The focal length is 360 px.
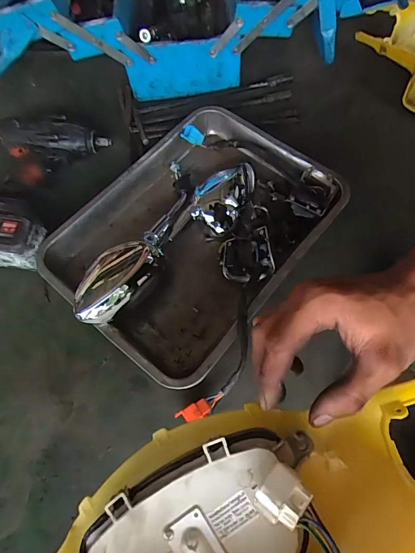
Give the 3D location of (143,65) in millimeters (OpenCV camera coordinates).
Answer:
(-109, -362, 623)

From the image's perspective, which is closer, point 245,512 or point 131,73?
point 245,512

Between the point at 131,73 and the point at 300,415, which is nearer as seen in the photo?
the point at 300,415

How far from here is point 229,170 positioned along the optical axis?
582mm

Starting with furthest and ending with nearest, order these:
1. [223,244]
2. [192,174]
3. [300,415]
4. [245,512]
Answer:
[192,174] → [223,244] → [300,415] → [245,512]

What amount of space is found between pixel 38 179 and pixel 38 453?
1.316 ft

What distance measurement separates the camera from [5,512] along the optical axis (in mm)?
419

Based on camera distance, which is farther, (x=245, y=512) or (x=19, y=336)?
(x=19, y=336)

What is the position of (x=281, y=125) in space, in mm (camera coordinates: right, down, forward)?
(131, -266, 640)

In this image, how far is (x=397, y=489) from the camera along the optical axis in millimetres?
248

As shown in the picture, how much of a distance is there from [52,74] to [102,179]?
0.307 metres

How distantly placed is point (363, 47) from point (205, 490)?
83.3 cm

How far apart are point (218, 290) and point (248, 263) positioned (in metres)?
0.060

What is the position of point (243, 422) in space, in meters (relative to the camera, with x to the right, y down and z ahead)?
(0.027, 0.109, 0.273)

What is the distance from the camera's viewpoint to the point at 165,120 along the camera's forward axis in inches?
25.80

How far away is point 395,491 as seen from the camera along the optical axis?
0.248 metres

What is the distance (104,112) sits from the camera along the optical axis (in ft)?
2.104

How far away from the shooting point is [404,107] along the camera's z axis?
2.053ft

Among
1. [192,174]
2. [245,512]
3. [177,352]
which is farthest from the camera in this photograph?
[192,174]

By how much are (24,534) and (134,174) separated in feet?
1.580

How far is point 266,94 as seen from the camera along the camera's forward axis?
2.191ft

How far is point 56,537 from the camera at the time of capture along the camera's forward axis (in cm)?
40.0

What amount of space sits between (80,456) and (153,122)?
1.778ft
